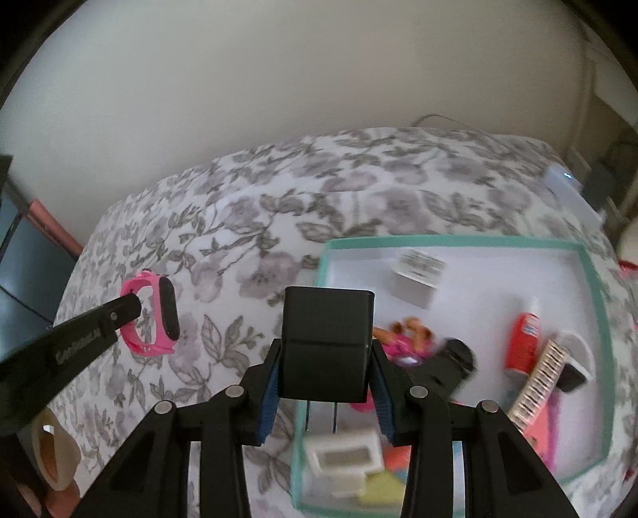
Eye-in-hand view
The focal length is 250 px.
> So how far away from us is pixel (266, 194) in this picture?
It's 13.0 in away.
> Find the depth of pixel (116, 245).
16.7 in.
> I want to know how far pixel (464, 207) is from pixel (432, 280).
My estimate is 5.5 in.
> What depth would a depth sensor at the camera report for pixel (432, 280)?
That's 6.6 in.
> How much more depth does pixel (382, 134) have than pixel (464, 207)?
Around 4.1 in, I think.
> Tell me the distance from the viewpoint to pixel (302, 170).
Somewhere near 13.4 in.
